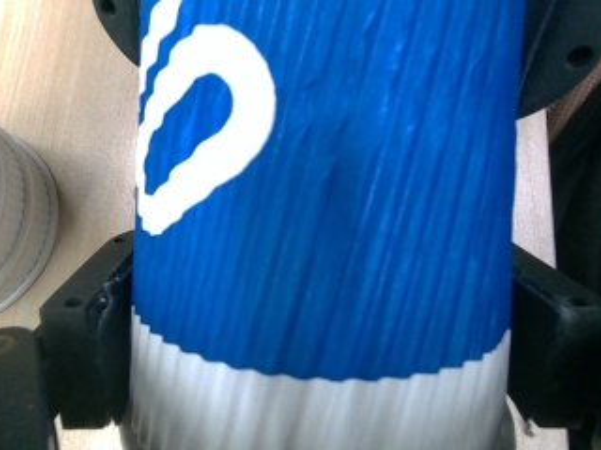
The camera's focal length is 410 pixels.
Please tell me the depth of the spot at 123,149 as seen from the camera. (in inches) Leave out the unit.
6.1
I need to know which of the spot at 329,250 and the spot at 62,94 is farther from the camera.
spot at 62,94
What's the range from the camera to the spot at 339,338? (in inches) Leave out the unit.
1.8
